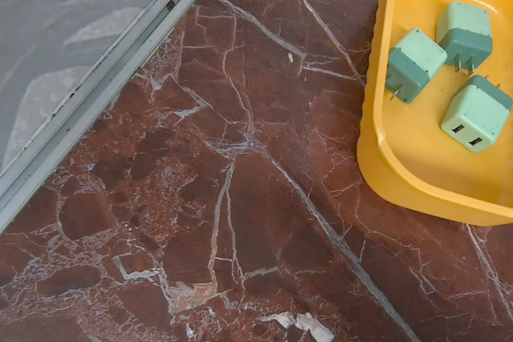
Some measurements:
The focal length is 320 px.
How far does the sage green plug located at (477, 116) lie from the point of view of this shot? I'd estimate 0.260 m.
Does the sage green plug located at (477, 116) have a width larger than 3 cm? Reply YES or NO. YES.
